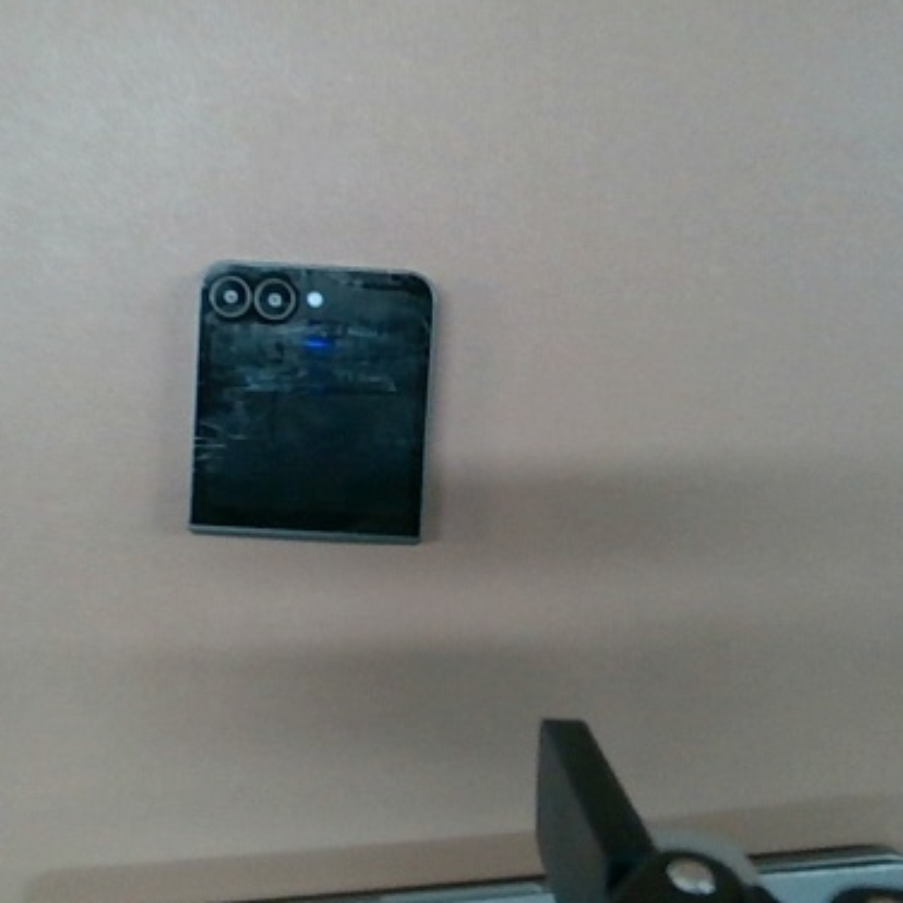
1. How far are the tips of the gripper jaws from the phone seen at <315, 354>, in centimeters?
About 13.9 cm
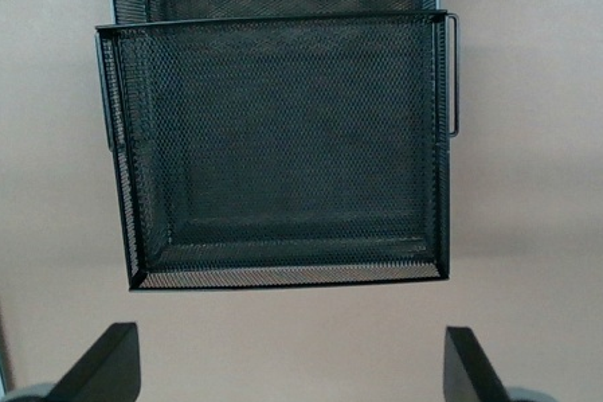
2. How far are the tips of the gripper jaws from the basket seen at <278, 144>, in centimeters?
About 36.8 cm
